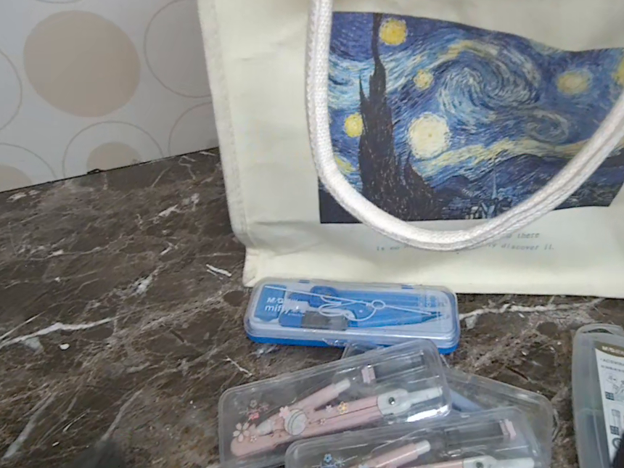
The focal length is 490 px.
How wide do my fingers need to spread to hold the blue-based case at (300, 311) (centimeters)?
Best guess: 4.4 centimeters.

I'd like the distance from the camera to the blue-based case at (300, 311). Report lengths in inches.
Roughly 14.2 inches.

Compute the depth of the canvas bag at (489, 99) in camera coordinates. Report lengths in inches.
Depth: 12.8 inches.

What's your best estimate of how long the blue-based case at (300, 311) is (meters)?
Somewhere around 0.155 meters.

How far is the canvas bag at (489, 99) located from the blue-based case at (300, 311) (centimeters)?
Just about 19.4 centimeters.

